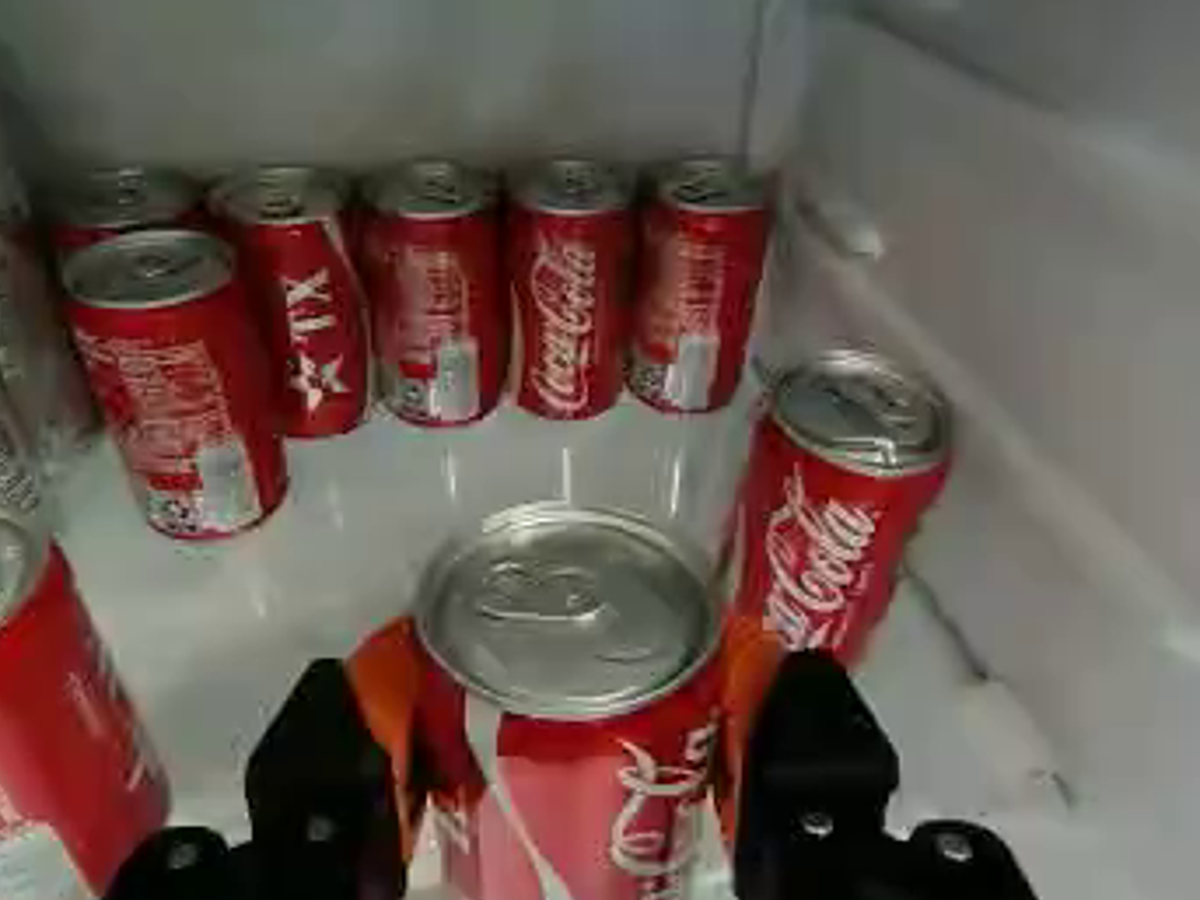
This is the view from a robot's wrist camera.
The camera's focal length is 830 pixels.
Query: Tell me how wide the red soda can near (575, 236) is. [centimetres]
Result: 5.0 cm.
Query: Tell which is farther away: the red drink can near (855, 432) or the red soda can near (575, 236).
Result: The red soda can.
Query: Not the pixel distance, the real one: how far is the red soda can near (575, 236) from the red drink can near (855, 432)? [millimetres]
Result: 163 mm.
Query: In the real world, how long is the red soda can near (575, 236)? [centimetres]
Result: 11.1 cm.
